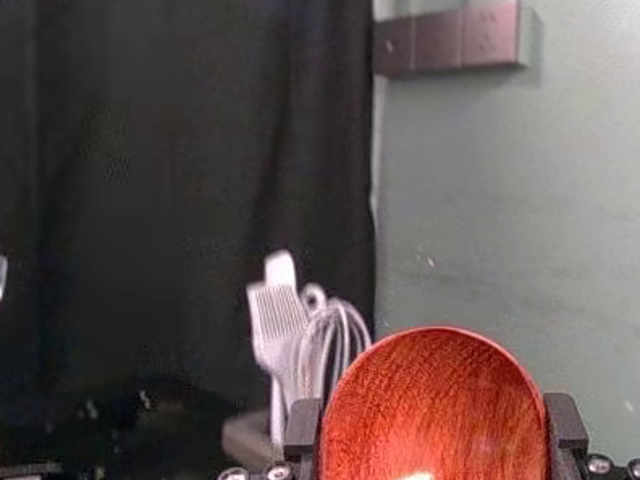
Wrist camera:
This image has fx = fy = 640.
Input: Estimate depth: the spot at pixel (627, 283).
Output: I'd estimate 74.4 centimetres.
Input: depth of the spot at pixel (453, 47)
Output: Roughly 84.8 centimetres.
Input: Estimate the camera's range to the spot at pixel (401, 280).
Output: I'd say 101.0 centimetres.
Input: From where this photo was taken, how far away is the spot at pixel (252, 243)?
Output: 98.0 centimetres from the camera.
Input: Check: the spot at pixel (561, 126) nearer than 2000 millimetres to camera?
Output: Yes
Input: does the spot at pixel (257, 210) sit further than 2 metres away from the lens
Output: No
